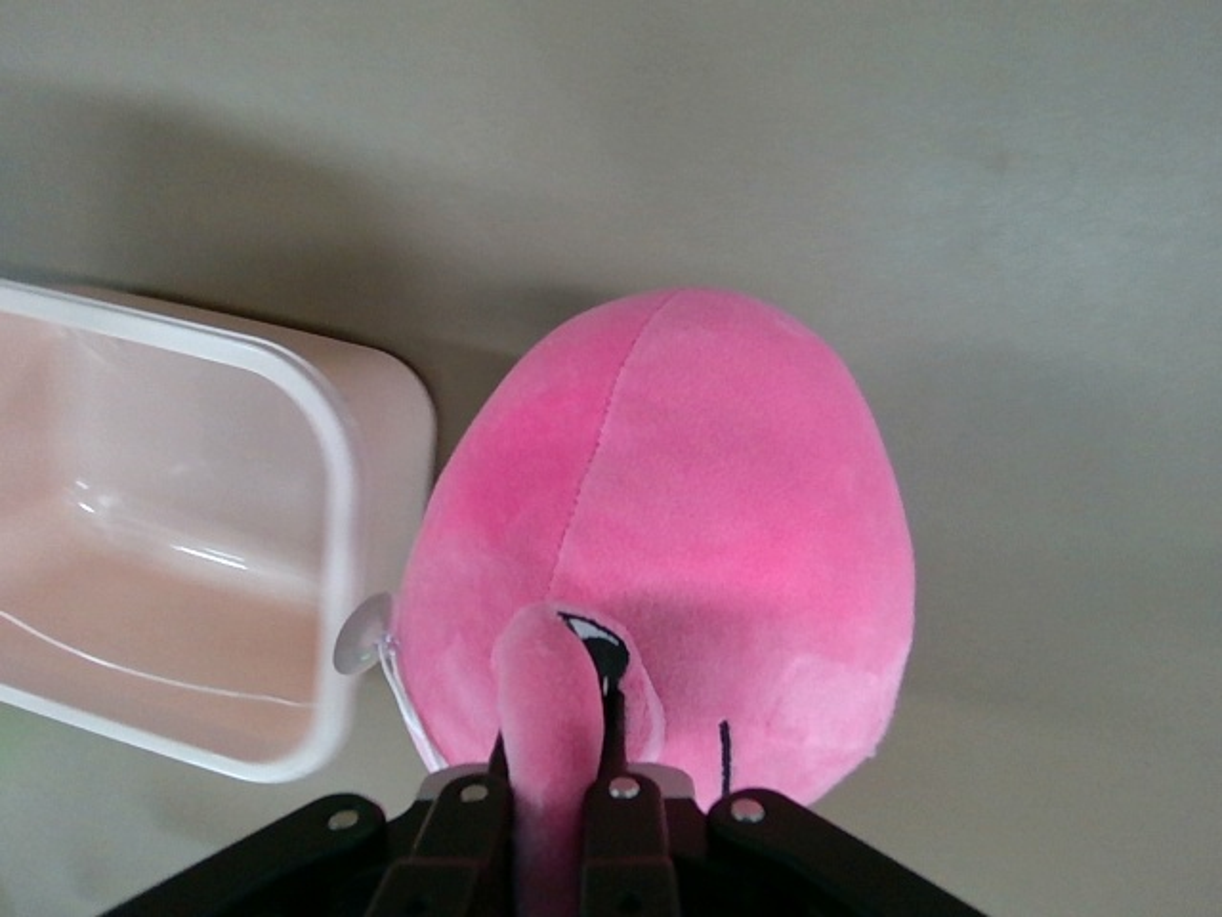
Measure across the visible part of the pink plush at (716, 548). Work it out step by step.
Actual size: about 15.2 cm
Edge pixels: (407, 693), (888, 468)
Apparent size = sqrt((888 - 407)^2 + (693 - 468)^2) = 531 px
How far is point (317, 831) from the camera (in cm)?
10.5
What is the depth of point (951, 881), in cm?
47.5
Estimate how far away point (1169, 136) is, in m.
0.35
